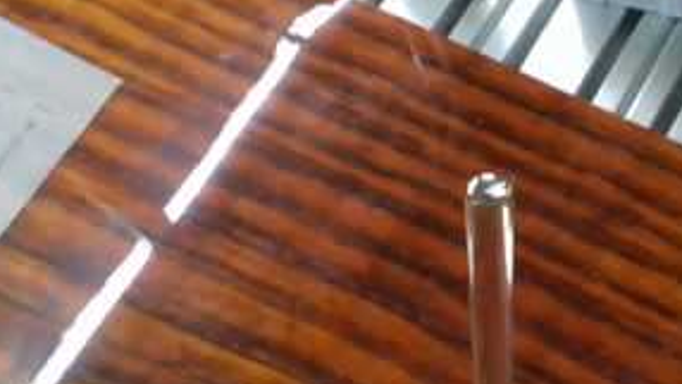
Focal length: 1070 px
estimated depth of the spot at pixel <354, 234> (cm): 49.2
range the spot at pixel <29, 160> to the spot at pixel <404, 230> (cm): 17.8
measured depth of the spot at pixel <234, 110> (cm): 52.5
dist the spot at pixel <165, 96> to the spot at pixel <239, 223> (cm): 7.7
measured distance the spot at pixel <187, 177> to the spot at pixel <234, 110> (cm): 3.9
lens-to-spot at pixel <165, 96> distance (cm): 53.4
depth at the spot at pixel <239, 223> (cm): 50.3
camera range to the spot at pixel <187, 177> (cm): 51.6
